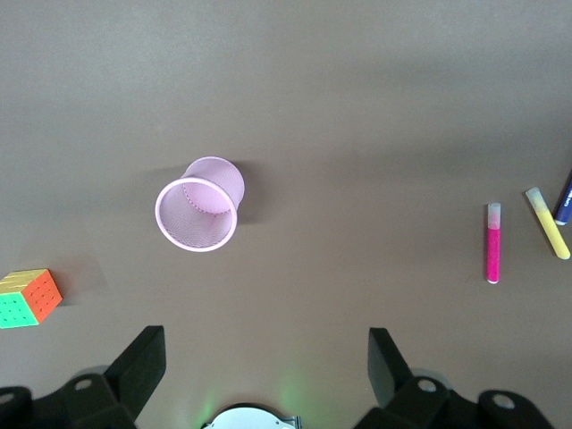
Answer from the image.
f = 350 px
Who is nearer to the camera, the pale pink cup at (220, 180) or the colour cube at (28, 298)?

I'd say the pale pink cup.

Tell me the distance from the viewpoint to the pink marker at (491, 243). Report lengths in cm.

Roughly 49.7cm from the viewpoint.

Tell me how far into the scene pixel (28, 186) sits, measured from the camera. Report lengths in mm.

The depth is 470mm.

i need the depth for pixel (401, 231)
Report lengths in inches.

Its depth is about 19.6in.

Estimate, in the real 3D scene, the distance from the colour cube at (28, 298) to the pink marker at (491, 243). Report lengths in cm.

Roughly 66.4cm.

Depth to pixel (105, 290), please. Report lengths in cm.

Maybe 54.4cm.

